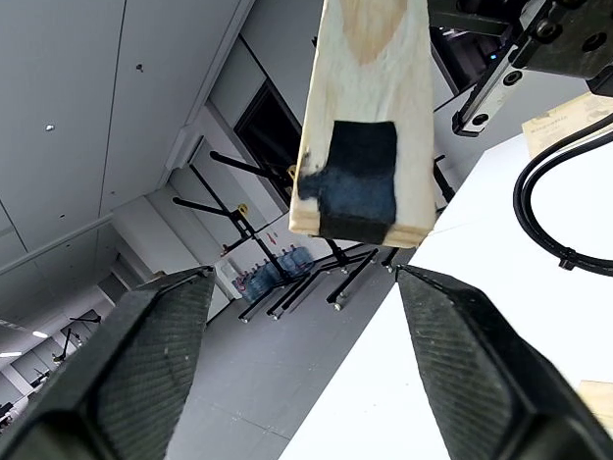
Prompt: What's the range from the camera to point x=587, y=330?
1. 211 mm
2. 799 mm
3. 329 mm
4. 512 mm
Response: 3

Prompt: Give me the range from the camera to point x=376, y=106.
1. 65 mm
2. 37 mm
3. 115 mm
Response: 3

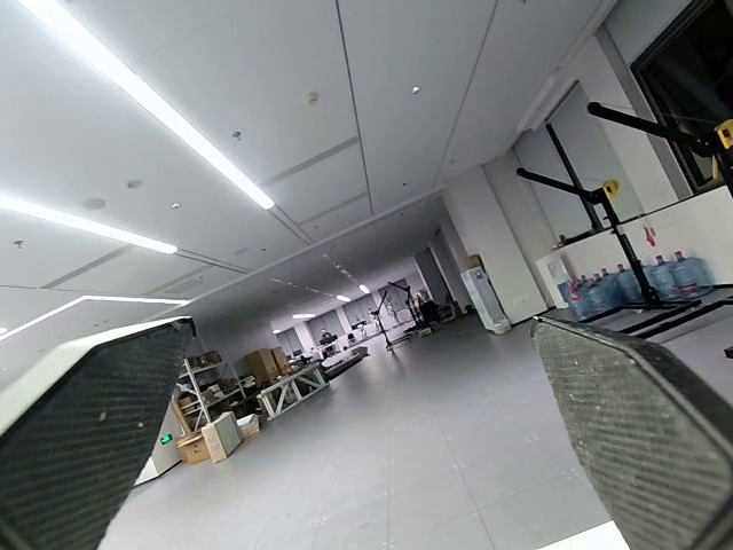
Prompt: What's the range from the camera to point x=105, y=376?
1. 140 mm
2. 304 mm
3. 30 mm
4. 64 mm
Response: 4

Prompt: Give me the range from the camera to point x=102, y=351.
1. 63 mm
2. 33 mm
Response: 1

